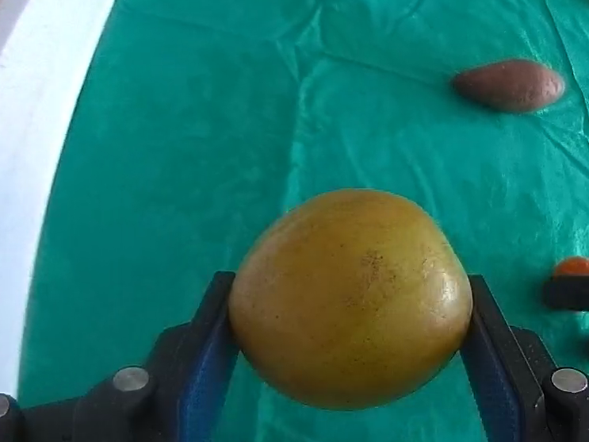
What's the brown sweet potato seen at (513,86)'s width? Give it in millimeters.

~36 mm

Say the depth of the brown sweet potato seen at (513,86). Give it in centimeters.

~31.8 cm

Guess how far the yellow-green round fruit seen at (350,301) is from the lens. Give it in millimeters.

~88 mm

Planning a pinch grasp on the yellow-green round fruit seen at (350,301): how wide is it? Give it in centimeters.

~4.7 cm

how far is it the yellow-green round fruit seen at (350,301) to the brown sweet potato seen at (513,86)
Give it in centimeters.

~26.7 cm

